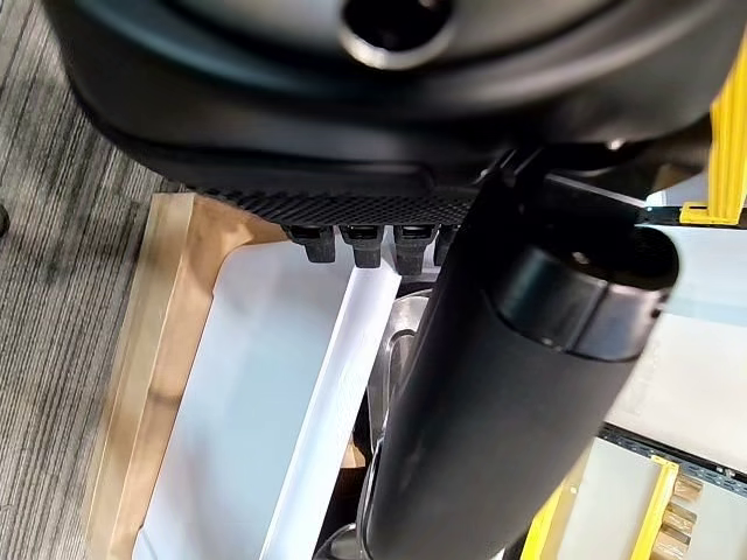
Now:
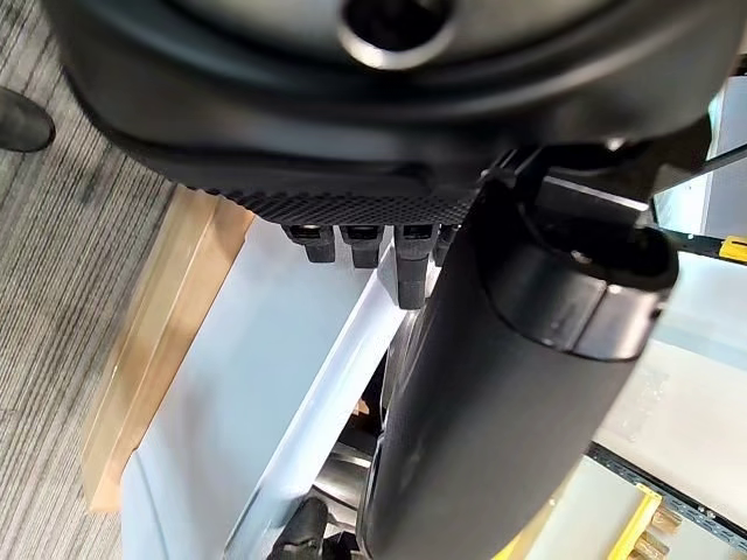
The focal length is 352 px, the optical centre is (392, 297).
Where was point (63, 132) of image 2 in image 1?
[17, 218]
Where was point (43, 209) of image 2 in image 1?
[8, 297]
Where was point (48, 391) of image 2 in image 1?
[41, 478]
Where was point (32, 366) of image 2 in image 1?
[20, 457]
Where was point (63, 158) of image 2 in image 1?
[21, 243]
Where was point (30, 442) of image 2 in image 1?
[31, 534]
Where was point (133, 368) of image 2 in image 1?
[122, 440]
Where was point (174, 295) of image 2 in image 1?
[152, 359]
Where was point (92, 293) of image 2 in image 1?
[71, 371]
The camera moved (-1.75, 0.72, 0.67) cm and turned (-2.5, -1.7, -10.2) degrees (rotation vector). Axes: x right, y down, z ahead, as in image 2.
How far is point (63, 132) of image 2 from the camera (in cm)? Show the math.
Same point in image 1: (17, 218)
Lens distortion: too large to triangulate
Depth by eye ≈ 41.3 cm
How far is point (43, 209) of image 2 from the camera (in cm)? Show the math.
Same point in image 1: (8, 297)
Lens distortion: too large to triangulate
Depth by eye ≈ 42.4 cm
